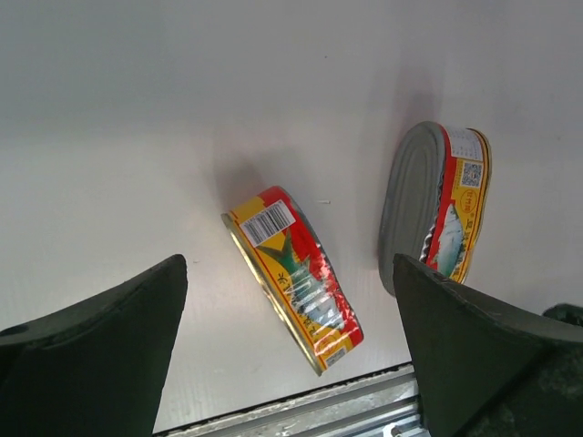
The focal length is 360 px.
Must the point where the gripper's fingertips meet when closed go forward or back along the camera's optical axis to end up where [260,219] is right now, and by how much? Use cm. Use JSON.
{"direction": "forward", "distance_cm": 7.3}

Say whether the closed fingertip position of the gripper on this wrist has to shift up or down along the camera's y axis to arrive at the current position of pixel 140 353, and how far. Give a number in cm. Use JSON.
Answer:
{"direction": "down", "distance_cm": 2.1}

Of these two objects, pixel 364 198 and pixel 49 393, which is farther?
pixel 364 198

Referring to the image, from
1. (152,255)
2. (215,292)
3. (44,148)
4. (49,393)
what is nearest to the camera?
(49,393)

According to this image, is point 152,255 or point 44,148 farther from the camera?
point 152,255

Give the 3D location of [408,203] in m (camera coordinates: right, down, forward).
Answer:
(0.093, -0.013, 0.289)

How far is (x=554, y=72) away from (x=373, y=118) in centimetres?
21.3

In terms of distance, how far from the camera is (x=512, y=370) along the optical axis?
0.224ft

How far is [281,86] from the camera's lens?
0.877 feet

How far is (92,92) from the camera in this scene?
0.227 metres

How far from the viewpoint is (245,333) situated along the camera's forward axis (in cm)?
29.7

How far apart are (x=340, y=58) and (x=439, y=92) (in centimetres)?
10.1

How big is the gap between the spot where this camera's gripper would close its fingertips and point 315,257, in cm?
8.0

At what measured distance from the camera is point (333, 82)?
11.02 inches

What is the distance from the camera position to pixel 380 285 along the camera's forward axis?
0.333 metres

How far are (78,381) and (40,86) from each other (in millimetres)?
216

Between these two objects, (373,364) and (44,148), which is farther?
(373,364)

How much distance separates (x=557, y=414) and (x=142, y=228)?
0.817ft

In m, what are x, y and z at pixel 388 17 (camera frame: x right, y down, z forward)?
(0.076, -0.163, 0.284)

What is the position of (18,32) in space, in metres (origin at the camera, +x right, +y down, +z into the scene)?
(-0.164, -0.111, 0.209)

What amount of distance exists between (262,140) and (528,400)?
0.773ft

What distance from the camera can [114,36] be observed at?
0.740 ft

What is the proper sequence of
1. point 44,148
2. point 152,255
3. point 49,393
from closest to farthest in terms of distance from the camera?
point 49,393, point 44,148, point 152,255

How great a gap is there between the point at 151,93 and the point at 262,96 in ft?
0.255

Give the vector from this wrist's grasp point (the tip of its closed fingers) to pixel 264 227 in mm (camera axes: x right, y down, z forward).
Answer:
(-16, -14, 72)

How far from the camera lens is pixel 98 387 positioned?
82mm

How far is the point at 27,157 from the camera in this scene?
223 millimetres
